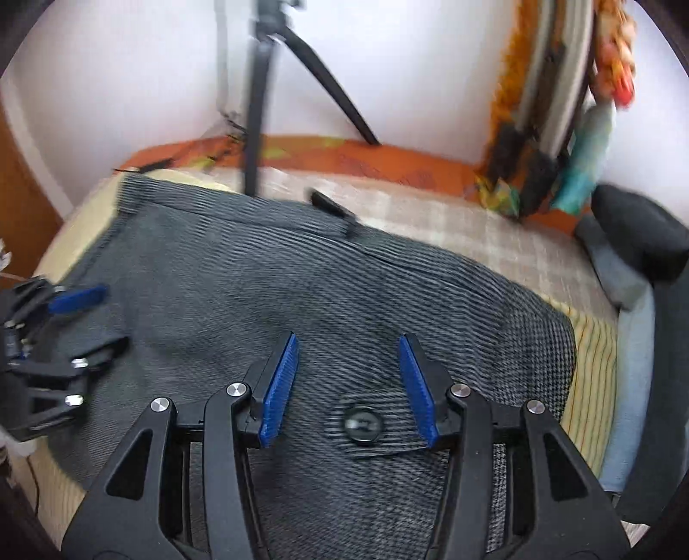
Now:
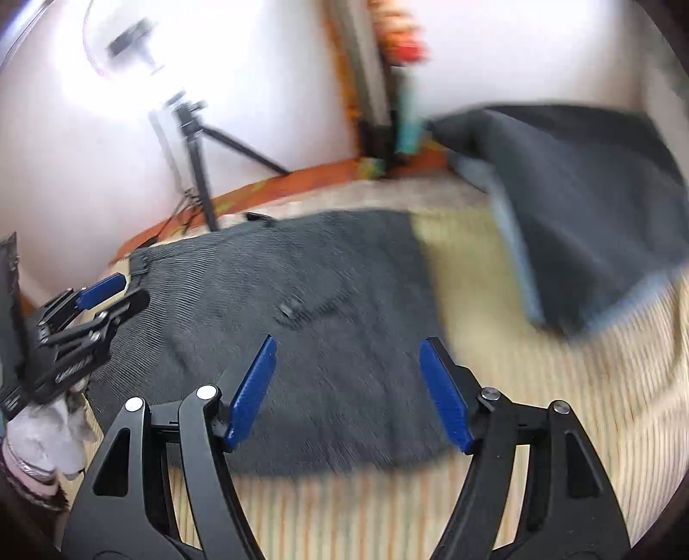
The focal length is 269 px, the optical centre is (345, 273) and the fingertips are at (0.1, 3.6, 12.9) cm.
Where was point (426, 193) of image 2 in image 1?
[553, 266]
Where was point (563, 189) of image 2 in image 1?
out of view
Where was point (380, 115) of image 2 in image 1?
[548, 140]
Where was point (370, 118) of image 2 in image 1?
[531, 135]
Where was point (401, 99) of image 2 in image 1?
[591, 144]
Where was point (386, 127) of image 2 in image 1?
[548, 158]
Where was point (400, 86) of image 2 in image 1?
[598, 129]
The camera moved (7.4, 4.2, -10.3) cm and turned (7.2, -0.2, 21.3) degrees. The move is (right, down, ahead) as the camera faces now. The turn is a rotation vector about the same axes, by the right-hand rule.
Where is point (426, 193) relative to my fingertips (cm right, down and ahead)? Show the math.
Same point in image 1: (553, 266)
Lens distortion: too large to triangulate
Depth by eye ≈ 26.8 cm
Right of the camera ≈ 8.6 cm
Down from the camera ≈ -8.5 cm
From the fingertips = (right, down, depth) - fingertips = (8.6, -8.5, 26.8) - (0.1, 3.6, 12.9) = (8.5, -12.1, 13.9) cm
Is that point where the fingertips would close? no
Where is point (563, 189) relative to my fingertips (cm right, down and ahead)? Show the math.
Same point in image 1: out of view, so can't triangulate
Depth by eye ≈ 11.3 cm
Right of the camera ≈ 12.9 cm
Down from the camera ≈ -4.9 cm
From the fingertips = (right, down, depth) - fingertips = (12.9, -4.9, 11.3) - (0.1, 3.6, 12.9) = (12.8, -8.5, -1.6) cm
Is that point where the fingertips would close? no
